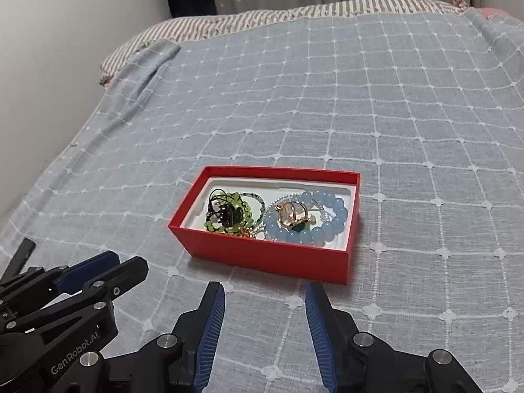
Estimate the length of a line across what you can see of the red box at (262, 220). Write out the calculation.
Real span ≈ 11.0 cm
Edges: (256, 269), (270, 167)
Span in the image = √((270 - 256)² + (269 - 167)²) = 103 px
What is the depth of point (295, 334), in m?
0.221
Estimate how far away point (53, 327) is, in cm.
9.1
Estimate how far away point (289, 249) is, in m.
0.221
